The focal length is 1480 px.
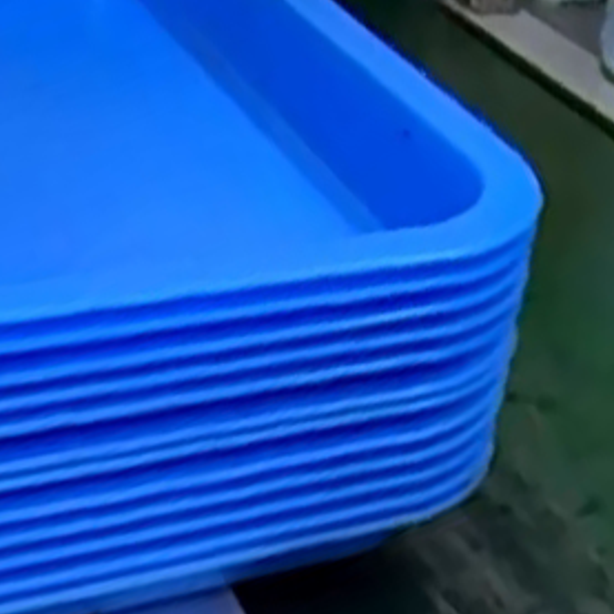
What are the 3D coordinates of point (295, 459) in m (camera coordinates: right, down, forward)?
(-0.003, 0.036, 0.354)

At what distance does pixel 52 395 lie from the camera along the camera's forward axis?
313 millimetres

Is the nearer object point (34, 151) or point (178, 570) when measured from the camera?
point (178, 570)

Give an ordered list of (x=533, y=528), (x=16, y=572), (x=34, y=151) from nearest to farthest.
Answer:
(x=16, y=572) → (x=533, y=528) → (x=34, y=151)

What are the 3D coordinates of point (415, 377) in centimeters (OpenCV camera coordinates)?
(2.6, 1.7, 35.6)

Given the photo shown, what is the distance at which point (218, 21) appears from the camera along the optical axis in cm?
57.4

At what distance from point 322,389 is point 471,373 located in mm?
42

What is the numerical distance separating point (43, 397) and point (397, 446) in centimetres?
9.5

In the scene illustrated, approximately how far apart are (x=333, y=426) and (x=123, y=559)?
59 mm

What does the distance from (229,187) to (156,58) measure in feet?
0.28

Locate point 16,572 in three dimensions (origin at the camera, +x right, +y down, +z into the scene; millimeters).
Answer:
(-67, 61, 338)

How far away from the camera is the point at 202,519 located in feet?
1.16

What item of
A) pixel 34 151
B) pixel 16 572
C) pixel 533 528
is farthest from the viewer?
pixel 34 151

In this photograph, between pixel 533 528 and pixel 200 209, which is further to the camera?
pixel 200 209

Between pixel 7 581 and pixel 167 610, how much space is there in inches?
2.51

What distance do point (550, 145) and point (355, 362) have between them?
359 millimetres

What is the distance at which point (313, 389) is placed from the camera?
34.4 centimetres

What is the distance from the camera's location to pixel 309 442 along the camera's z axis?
352 mm

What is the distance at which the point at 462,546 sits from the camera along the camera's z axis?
43.6 cm

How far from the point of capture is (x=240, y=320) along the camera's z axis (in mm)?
322

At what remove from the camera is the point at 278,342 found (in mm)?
331

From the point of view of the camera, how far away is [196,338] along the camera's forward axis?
31.9 centimetres
